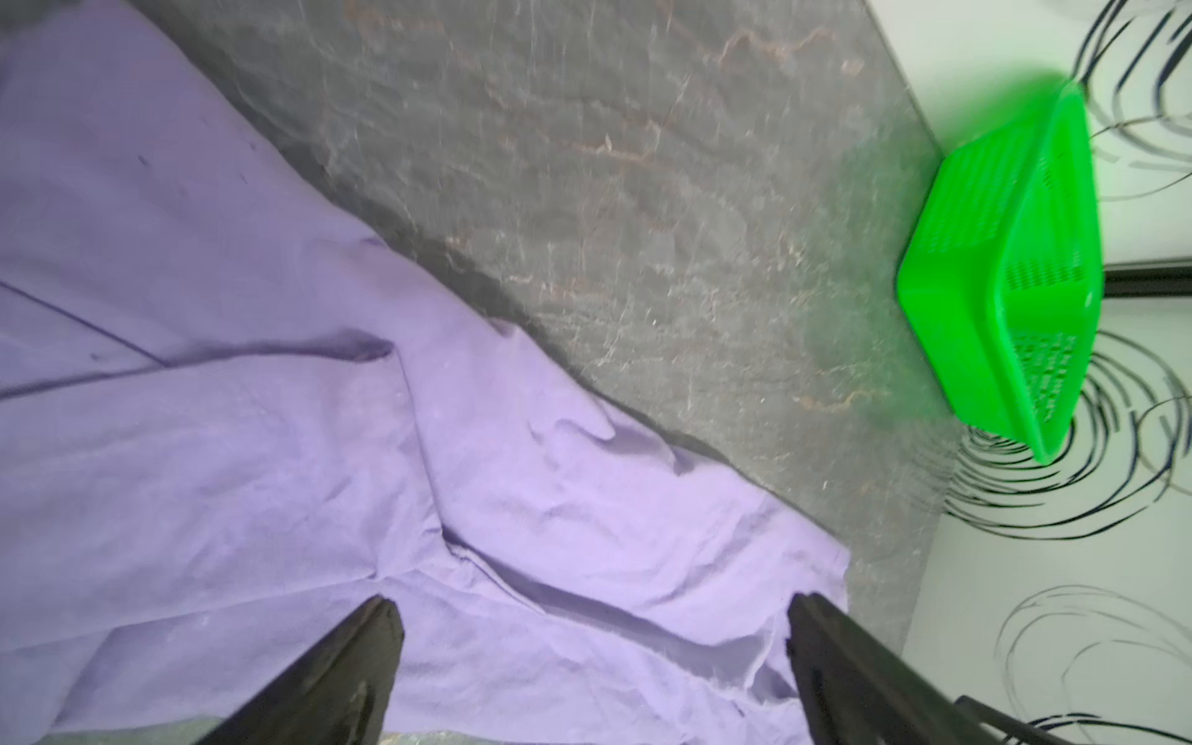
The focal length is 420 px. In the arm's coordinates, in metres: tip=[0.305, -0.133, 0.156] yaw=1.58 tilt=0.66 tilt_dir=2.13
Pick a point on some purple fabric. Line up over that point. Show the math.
Purple fabric: pixel (283, 441)
Going straight down, the gripper lands at: (449, 460)
Error right in the image ≈ -0.061 m
Error up in the image ≈ 0.020 m
Image right, in the arm's axes = (cos(yaw), sin(yaw)) = (cos(1.58), sin(1.58)) = (-0.009, 1.000)
Image up, in the arm's axes = (-sin(yaw), cos(yaw)) = (-1.000, -0.009)
Move = error right × image right + error up × image up = -0.061 × (-0.009, 1.000) + 0.020 × (-1.000, -0.009) = (-0.019, -0.061) m
New position = tip + move = (0.305, -0.133) + (-0.019, -0.061) = (0.286, -0.194) m
Distance to move = √((-0.019)² + (-0.061)²) = 0.064 m
Lined up already (within 0.02 m)? 0.064 ≥ 0.02, so no
